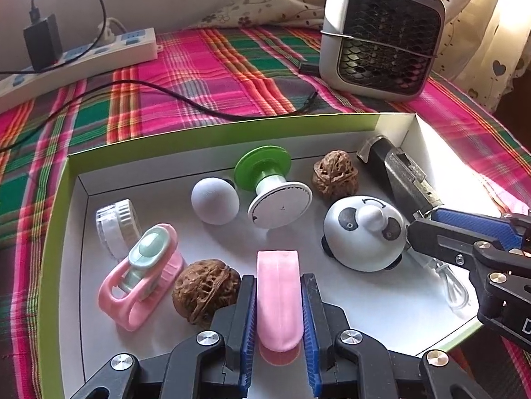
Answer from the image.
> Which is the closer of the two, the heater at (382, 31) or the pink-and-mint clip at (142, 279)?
That's the pink-and-mint clip.
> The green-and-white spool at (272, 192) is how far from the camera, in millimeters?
The camera is 128 millimeters from the green-and-white spool at (272, 192).
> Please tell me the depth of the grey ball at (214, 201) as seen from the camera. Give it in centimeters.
The depth is 14 centimeters.
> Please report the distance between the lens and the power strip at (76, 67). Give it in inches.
9 inches.
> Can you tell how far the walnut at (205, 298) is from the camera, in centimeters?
Approximately 10 centimeters.
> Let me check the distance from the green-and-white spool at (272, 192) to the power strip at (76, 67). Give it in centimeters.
31 centimeters or so.
